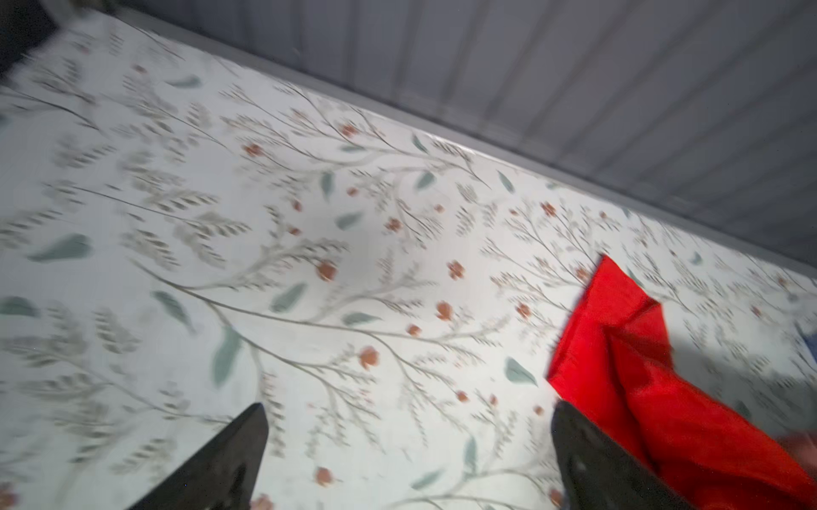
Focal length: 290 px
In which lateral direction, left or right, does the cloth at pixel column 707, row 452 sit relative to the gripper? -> right
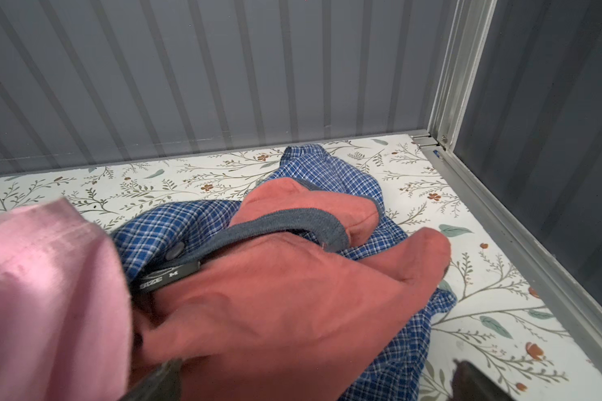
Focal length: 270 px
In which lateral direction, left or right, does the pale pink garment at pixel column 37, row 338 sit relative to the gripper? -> left
